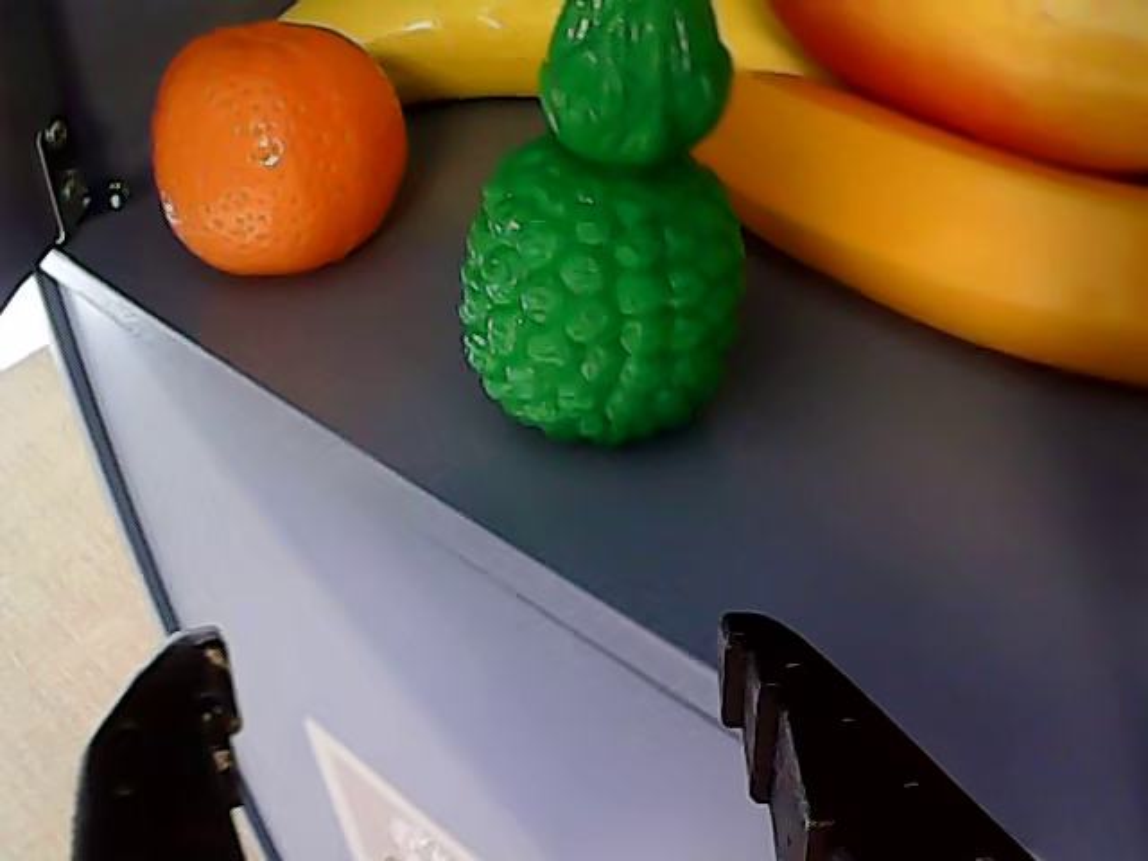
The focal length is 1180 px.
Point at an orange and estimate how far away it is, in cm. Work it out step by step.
Pixel: (278, 146)
Opposite edges: (151, 147), (406, 147)
Size in the image = 406 - 151 = 255 px
True size ≈ 4.9 cm
Distance = focal length * true size / size in the image = 1180 * 4.9 / 255 = 22.7 cm
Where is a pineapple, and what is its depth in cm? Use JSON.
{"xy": [608, 296], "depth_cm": 15.7}
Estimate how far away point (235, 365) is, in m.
0.212
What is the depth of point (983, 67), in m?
0.180
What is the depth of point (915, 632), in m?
0.151
